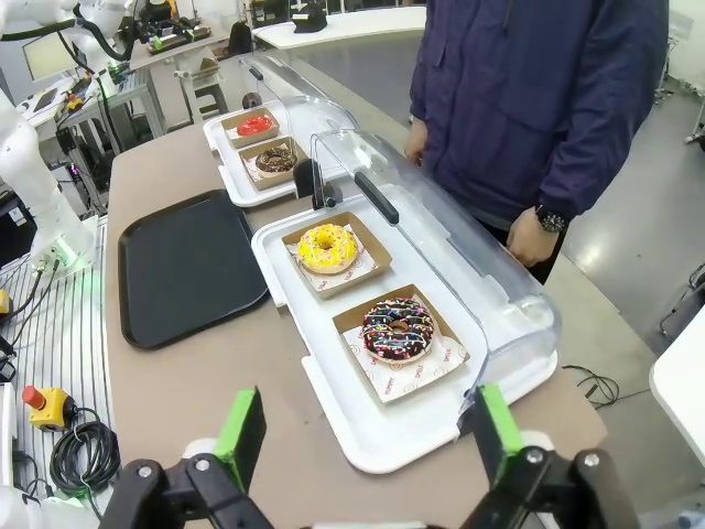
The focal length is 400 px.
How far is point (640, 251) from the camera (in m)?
1.561
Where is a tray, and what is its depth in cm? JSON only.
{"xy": [190, 276], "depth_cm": 68.6}
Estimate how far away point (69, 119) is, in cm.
183.0
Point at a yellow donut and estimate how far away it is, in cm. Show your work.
Position in the image: (326, 247)
Edges: (297, 249), (357, 249)
Apparent span = 357 - 297 = 60 px
Real span ~ 9.4 cm
Distance = focal length * real span / apparent span = 400 * 9.4 / 60 = 62.7 cm
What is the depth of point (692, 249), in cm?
148.6
